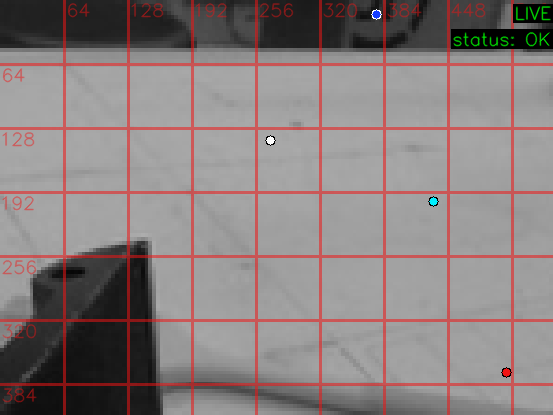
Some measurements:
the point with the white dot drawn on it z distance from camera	39.2 centimetres
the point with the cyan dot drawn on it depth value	35.5 centimetres
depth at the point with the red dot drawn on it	24.8 centimetres
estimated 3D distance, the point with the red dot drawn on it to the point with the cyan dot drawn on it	11.8 centimetres
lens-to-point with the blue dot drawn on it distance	188.0 centimetres
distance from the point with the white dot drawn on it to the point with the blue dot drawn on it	155.1 centimetres
